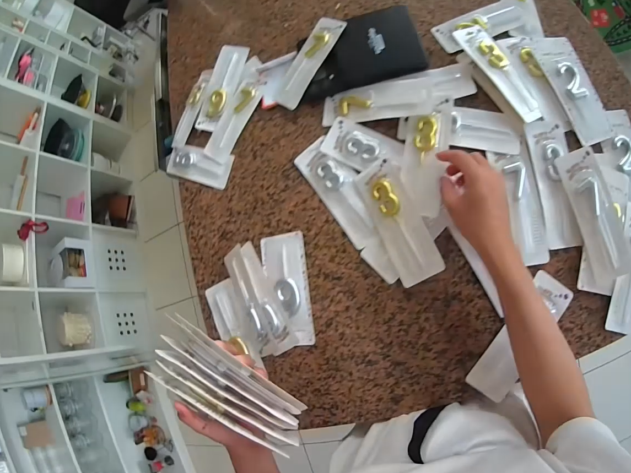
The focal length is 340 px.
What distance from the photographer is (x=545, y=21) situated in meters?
0.361

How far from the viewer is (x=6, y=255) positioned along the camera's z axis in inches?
47.54

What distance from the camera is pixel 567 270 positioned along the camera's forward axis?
327 mm

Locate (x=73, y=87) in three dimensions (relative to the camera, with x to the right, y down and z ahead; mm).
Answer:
(-1763, -1101, 1830)

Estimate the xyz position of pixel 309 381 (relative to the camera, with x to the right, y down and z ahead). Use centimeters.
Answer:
(-0.9, 20.4, 44.8)

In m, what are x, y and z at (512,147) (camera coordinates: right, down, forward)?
(0.249, -0.115, 0.370)

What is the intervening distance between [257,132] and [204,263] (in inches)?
9.14

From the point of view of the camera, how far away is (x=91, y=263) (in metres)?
1.492

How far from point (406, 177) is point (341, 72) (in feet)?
0.636

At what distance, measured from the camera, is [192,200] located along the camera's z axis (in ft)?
1.861

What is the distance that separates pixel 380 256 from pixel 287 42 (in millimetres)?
406

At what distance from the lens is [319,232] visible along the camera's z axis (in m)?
0.465

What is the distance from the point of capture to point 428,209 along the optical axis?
39.1cm

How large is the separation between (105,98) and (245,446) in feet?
8.326

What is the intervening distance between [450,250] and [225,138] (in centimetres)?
40.1

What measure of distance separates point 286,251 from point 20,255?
159.8 centimetres

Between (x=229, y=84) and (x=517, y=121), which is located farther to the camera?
(x=229, y=84)

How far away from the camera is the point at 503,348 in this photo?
1.102 ft

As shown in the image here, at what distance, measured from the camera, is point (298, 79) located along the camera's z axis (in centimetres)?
49.1
